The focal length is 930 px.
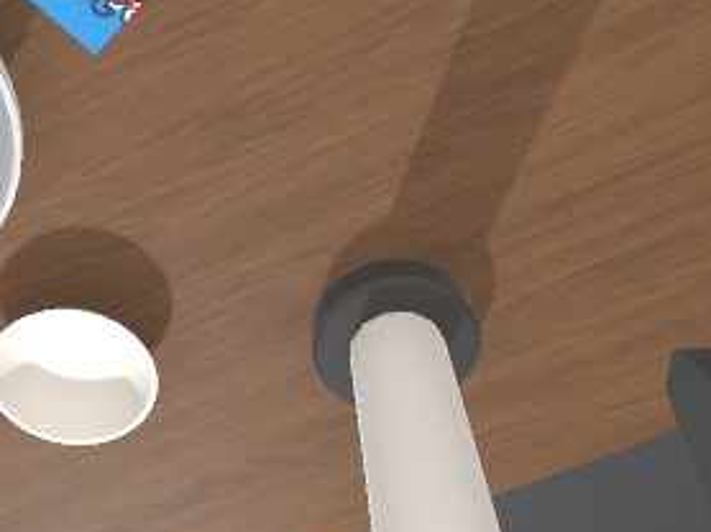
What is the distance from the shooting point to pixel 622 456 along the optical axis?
1.56 metres

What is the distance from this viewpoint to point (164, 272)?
1.576 ft

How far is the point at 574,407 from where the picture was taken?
1.812ft

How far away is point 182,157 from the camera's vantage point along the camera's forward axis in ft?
1.47

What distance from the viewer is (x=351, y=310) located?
479 millimetres

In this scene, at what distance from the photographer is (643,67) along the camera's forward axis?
0.45 m

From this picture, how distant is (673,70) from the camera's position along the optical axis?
44.8 centimetres

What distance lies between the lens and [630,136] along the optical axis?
1.522ft
